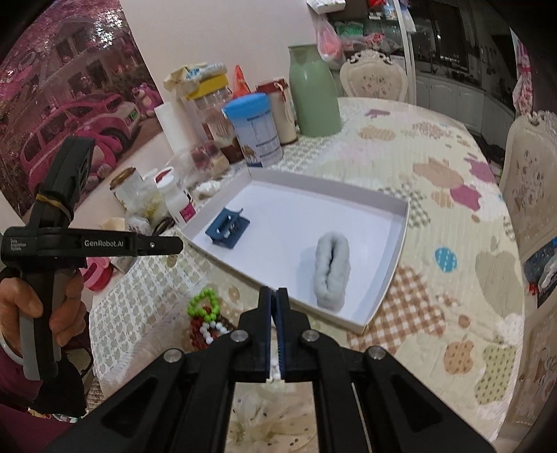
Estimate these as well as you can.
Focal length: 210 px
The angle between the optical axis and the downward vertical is 46 deg.
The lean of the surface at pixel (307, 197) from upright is 88 deg.
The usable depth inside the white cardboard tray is 2.5 cm.
